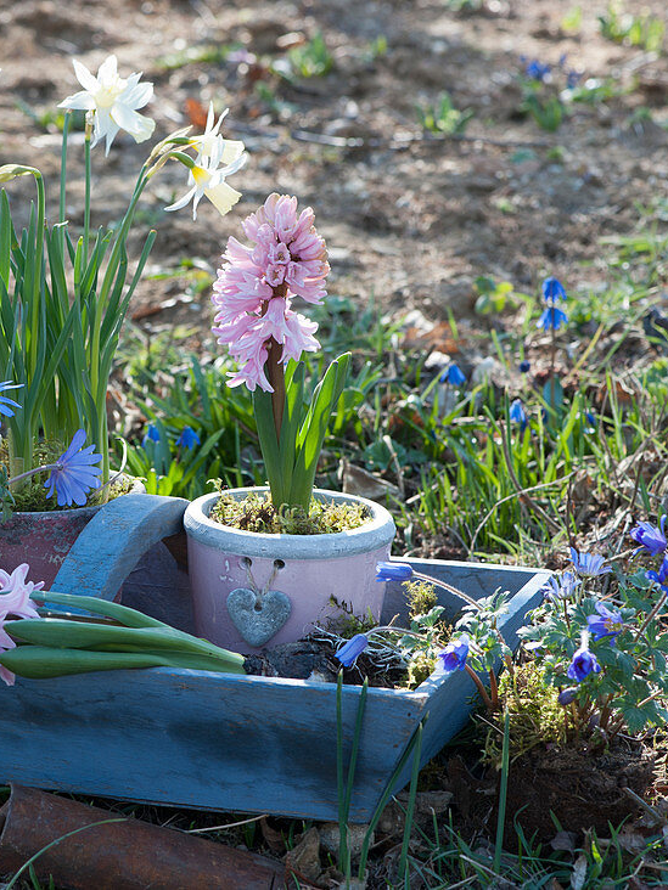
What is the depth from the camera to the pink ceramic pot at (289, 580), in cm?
259.4
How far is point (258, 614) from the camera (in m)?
2.593
